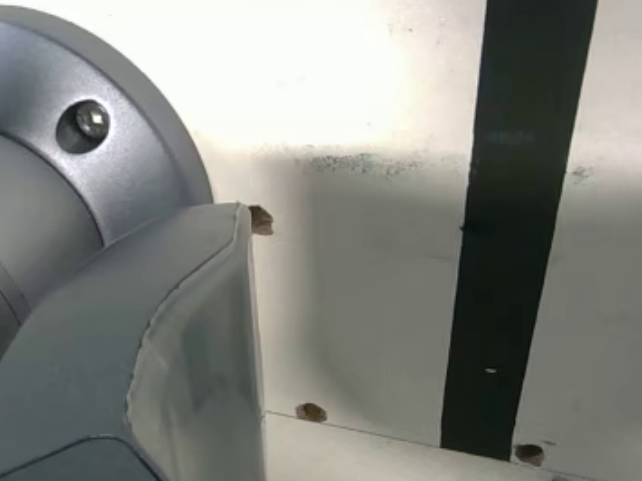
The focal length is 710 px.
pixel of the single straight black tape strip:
(528, 169)
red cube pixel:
not found
